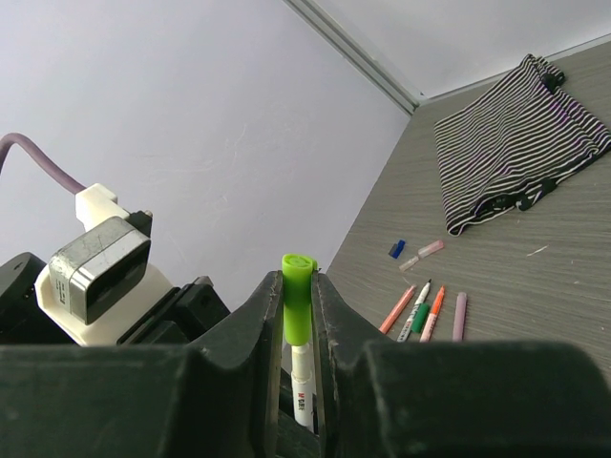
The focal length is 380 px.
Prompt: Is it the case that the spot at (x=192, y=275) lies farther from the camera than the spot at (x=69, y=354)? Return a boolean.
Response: True

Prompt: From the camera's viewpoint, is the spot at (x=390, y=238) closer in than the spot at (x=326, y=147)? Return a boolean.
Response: True

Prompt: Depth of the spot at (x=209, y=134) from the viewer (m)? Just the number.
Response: 0.747

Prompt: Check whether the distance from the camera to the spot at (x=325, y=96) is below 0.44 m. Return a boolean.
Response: False

